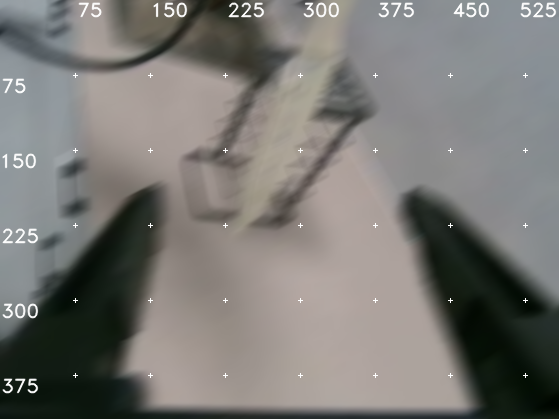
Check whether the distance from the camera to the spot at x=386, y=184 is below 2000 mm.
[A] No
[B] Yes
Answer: B
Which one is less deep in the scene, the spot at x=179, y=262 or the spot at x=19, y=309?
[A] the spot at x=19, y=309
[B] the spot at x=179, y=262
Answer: B
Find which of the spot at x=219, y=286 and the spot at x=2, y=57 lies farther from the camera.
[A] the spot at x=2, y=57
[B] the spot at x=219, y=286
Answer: A
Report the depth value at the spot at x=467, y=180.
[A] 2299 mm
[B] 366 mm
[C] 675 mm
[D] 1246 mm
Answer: C
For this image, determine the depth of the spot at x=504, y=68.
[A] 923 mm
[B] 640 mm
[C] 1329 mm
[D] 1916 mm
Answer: B
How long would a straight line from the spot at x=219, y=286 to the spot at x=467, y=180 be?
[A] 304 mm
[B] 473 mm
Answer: B
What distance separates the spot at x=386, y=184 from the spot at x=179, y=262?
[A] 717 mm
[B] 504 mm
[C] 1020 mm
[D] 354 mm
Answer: B
